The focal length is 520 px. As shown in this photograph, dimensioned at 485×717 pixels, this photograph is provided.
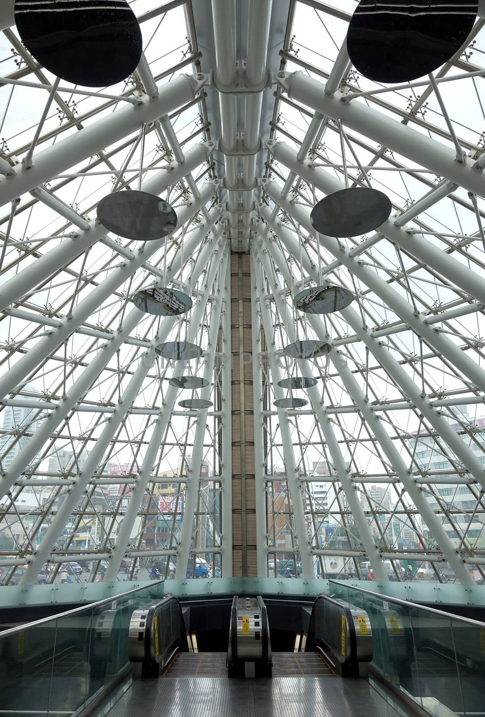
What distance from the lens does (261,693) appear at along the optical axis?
11172mm

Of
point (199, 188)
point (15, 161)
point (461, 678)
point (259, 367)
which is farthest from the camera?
point (259, 367)

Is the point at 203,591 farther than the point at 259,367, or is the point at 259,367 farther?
the point at 259,367

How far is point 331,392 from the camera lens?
1348 inches

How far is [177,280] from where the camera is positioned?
3078 cm

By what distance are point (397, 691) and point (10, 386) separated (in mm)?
16164

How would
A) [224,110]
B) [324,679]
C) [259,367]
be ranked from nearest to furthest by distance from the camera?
[324,679] → [224,110] → [259,367]

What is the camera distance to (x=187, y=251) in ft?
90.5

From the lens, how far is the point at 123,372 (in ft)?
99.8

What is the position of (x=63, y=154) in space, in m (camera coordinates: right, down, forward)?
(-4.86, -5.55, 14.16)

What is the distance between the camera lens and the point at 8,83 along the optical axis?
1099cm

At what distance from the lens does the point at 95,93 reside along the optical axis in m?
12.5

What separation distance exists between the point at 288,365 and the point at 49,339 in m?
11.7

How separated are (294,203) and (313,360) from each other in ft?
38.3

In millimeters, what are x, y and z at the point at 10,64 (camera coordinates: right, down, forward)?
(-6098, -7729, 13680)

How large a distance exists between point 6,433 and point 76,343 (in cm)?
565

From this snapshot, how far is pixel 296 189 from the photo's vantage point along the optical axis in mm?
25469

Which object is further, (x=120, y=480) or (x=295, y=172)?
(x=120, y=480)

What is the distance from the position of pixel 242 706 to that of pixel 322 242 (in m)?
17.5

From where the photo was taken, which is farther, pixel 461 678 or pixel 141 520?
pixel 141 520

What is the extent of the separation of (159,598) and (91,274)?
39.4 feet

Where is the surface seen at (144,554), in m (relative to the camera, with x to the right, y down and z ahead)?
(-6.05, 12.11, 32.25)

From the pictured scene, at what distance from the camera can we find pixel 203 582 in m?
28.7
